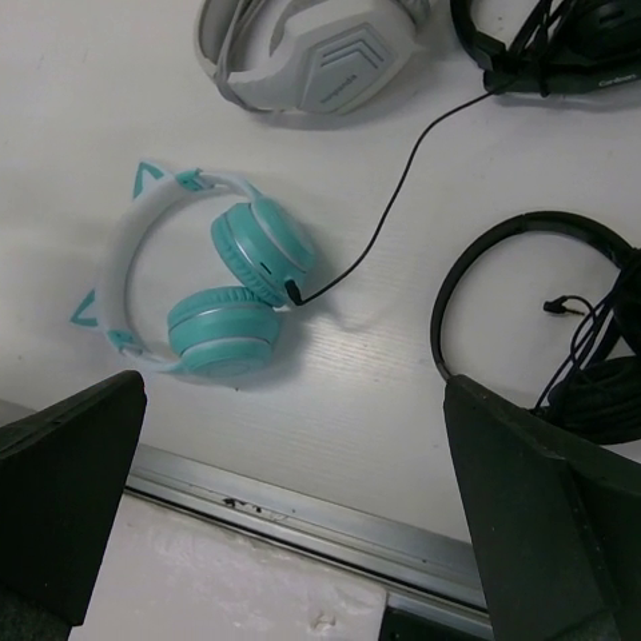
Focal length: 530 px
[request] Looking down the gripper's axis, how far ahead of the tips is the teal ear cushion near (234,259)?
[reply] 0.193 m
[request] The gripper must shift which way to line up with the teal ear cushion near (234,259), left or right?
[reply] left
